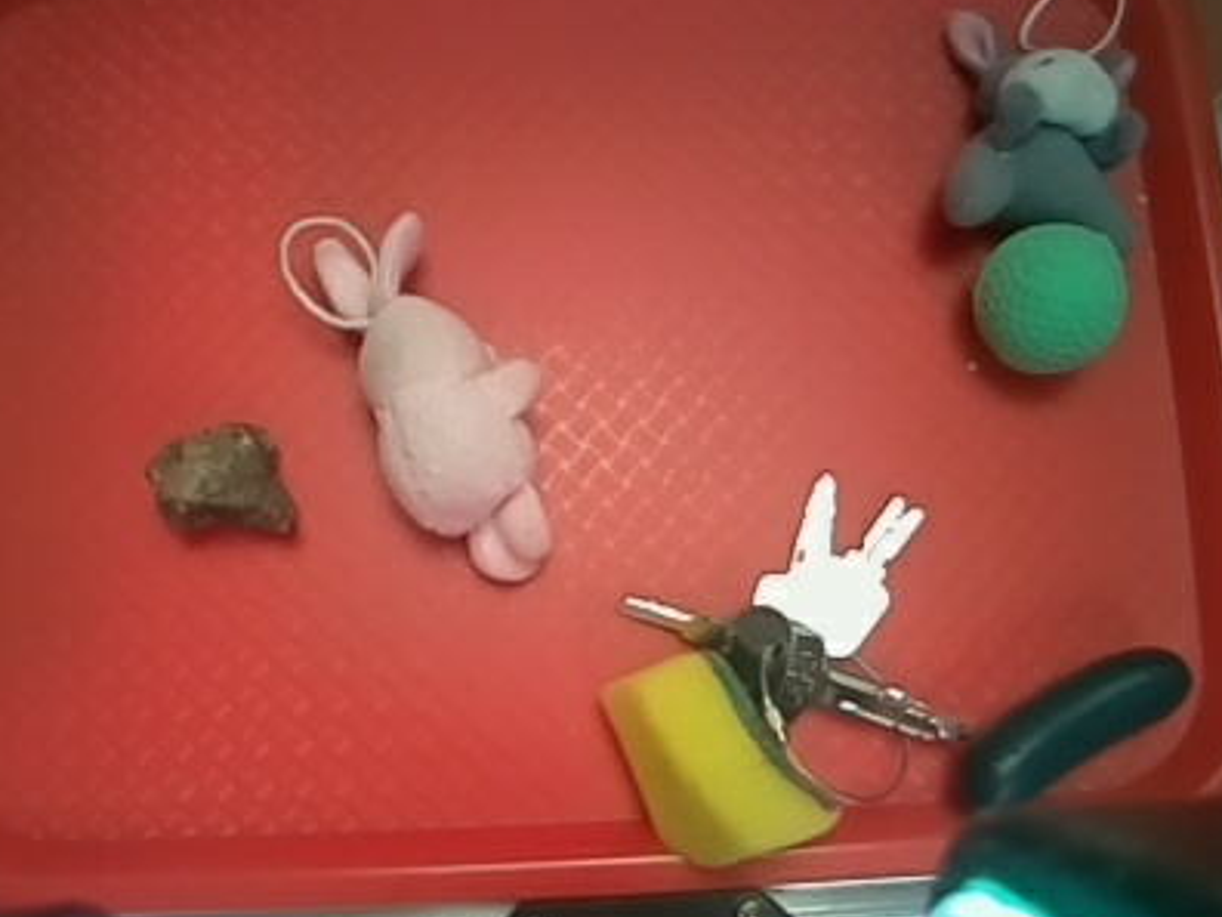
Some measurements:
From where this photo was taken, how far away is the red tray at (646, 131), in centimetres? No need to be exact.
32 centimetres
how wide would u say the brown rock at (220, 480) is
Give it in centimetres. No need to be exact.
4 centimetres
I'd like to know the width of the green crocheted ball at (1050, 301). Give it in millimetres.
42 millimetres
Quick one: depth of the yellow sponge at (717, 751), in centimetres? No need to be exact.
27 centimetres
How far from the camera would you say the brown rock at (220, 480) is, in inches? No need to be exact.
11 inches
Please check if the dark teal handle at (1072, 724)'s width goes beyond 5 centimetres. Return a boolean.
False
